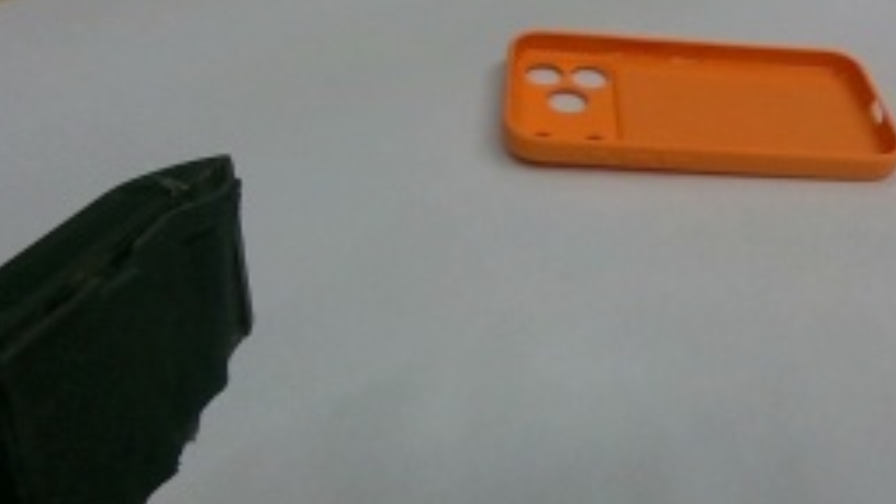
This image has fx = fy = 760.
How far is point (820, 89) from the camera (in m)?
0.325
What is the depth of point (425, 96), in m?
0.310
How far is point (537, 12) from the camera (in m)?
0.364
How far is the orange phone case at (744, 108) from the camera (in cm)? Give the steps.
Real size: about 15.5 cm
Endpoints: (504, 95), (889, 117)
Apparent size = sqrt((889 - 504)^2 + (117 - 95)^2) = 386 px
Depth = focal length * real size / apparent size = 760 * 15.5 / 386 = 30.5 cm
